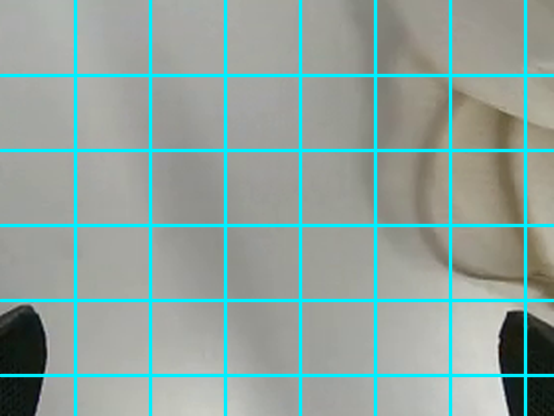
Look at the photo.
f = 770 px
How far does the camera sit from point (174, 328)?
34.6 cm
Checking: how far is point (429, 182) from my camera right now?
33.7 cm
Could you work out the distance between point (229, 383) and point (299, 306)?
4.6 cm
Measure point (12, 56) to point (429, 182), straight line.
19.9 cm
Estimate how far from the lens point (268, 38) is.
36.1 cm
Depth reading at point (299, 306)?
34.8 cm
